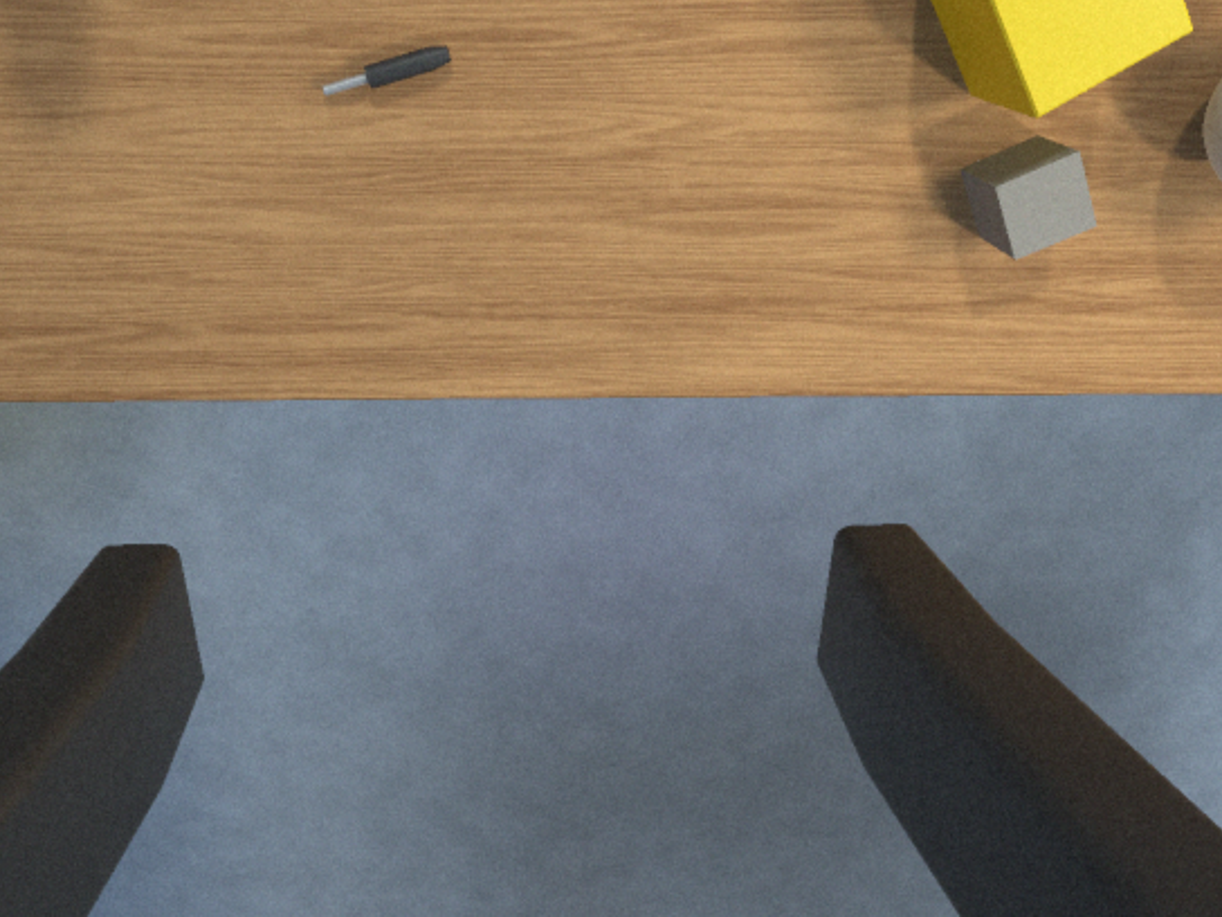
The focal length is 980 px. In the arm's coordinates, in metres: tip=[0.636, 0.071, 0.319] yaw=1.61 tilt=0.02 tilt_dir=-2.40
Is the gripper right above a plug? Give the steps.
Plug: at (394, 68)
Where the gripper would land: (508, 129)
Offset right in the picture ≈ -0.042 m
Offset up in the picture ≈ 0.026 m
Picture right, in the arm's axes = (cos(yaw), sin(yaw)) = (cos(1.61), sin(1.61)) = (-0.039, 0.999)
Picture up, in the arm's axes = (-sin(yaw), cos(yaw)) = (-0.999, -0.039)
Move = offset right × picture right + offset up × picture up = -0.042 × (-0.039, 0.999) + 0.026 × (-0.999, -0.039) = (-0.024, -0.043) m
Target = tip + move = (0.636, 0.071) + (-0.024, -0.043) = (0.612, 0.028) m
Length of the move = √((-0.024)² + (-0.043)²) = 0.049 m
Lined up (within 0.02 m)? 0.049 ≥ 0.02, so no
